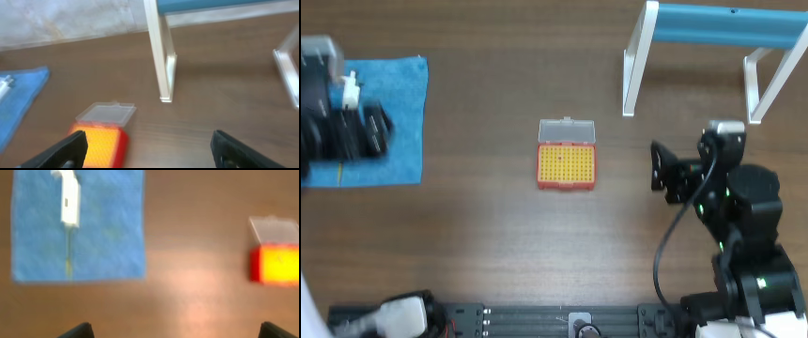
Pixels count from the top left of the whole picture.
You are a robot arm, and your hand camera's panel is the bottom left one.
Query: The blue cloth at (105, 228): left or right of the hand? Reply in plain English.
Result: Left.
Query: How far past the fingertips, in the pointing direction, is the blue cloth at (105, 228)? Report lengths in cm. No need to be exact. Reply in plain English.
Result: 36 centimeters from the fingertips.
